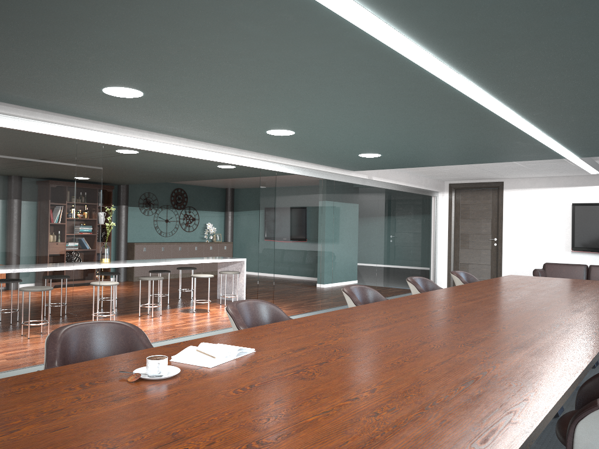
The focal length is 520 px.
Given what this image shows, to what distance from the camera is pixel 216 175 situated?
8.39 meters

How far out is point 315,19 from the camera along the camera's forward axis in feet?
6.90

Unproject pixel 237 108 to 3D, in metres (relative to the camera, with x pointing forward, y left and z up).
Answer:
(3.69, 0.44, 0.83)

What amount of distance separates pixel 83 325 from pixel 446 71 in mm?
2141

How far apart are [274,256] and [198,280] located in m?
5.73

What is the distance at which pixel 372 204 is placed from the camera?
8.13m

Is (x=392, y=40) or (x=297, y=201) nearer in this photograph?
(x=392, y=40)

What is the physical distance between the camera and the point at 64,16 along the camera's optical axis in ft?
6.97

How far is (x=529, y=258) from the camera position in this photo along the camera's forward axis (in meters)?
9.27

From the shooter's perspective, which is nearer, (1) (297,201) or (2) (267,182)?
(2) (267,182)

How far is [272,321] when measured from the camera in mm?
3045

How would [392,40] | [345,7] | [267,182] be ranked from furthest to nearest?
[267,182]
[392,40]
[345,7]

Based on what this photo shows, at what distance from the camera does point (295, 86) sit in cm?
310

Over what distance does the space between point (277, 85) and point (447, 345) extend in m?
1.77

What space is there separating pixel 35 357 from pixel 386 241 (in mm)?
5751

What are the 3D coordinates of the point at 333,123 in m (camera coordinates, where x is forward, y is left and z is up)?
(4.15, -0.27, 0.81)

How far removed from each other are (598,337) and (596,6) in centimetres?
146

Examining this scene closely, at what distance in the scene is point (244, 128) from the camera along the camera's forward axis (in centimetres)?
442

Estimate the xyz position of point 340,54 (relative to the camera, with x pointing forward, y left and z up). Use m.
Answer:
(2.52, -0.20, 0.82)

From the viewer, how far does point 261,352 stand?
6.49 feet

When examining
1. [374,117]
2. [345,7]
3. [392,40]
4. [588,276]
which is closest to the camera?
[345,7]

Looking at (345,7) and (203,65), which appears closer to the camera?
(345,7)

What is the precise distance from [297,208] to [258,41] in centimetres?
428
